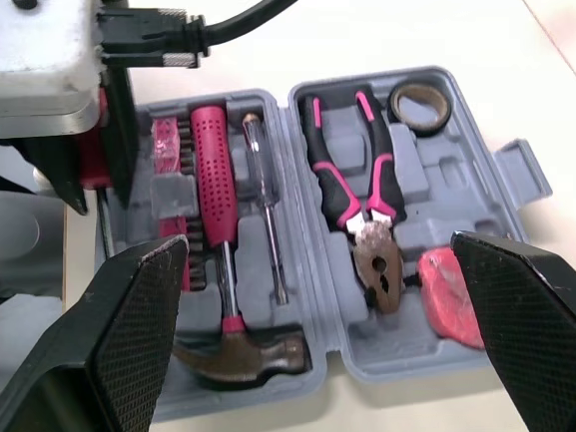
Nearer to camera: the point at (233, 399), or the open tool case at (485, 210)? The point at (233, 399).
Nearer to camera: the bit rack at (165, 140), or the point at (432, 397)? The point at (432, 397).
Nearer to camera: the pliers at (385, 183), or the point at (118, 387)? The point at (118, 387).
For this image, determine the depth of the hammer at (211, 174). 246 millimetres.
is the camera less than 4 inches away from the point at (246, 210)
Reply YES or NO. NO.
